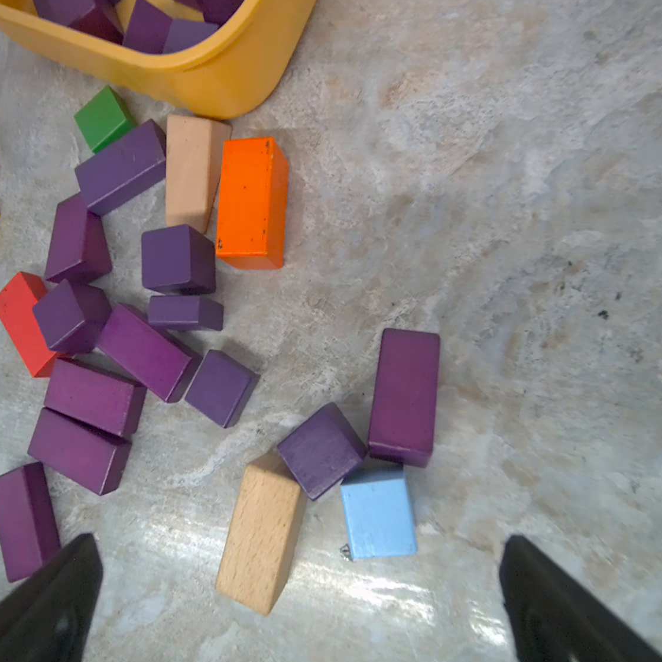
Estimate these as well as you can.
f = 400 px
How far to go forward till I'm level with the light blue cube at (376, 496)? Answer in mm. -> About 78 mm
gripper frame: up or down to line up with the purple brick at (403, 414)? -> Down
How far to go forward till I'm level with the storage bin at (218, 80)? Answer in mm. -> About 179 mm
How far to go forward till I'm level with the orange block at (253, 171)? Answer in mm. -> About 168 mm
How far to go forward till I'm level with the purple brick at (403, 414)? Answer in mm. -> About 103 mm
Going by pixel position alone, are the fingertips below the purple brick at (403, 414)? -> Yep
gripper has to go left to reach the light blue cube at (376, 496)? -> Nope
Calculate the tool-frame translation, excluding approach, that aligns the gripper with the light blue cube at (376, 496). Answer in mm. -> Right 31 mm; down 67 mm
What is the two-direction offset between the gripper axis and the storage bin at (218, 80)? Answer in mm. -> Left 50 mm; up 104 mm
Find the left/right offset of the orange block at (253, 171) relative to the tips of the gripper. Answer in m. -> Left 0.032 m
